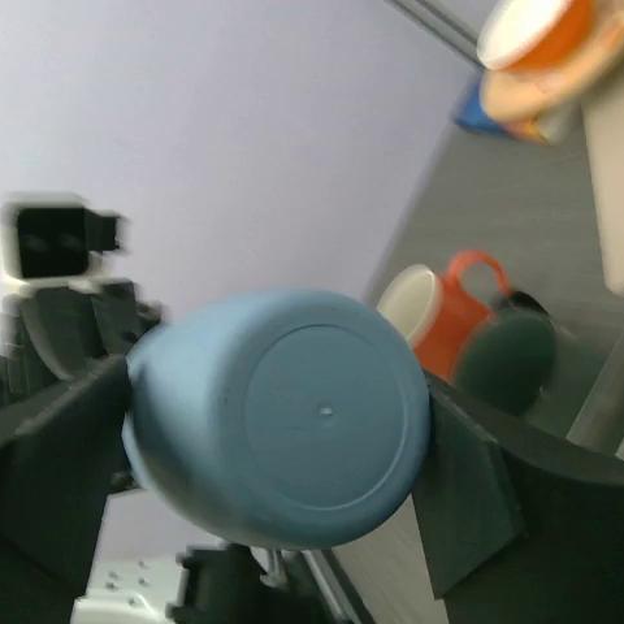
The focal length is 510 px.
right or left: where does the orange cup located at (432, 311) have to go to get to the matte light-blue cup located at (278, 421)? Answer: left
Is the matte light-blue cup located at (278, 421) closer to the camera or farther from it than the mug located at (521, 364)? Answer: closer
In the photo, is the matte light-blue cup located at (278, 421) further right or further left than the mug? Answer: left
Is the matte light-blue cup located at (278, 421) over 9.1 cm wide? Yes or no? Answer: no
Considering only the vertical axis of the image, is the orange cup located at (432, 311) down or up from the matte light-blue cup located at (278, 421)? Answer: up
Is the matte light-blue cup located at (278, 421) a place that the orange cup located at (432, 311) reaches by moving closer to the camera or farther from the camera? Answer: closer
